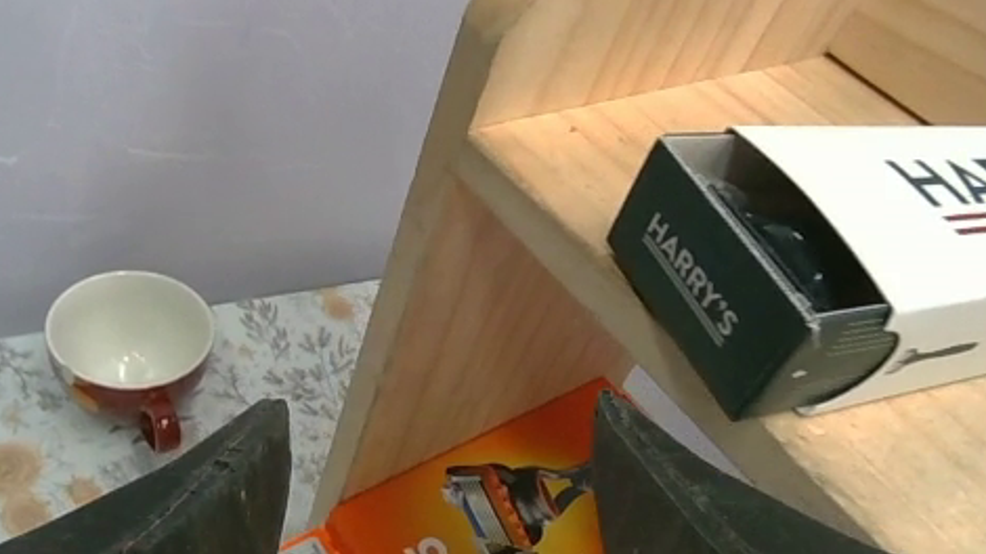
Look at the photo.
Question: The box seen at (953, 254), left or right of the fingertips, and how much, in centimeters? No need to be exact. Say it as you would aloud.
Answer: Right eleven centimetres

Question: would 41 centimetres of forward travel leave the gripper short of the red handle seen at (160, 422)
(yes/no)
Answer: No

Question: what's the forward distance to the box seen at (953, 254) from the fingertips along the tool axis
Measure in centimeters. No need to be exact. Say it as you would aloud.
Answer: Four centimetres

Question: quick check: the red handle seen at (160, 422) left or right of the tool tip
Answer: Left

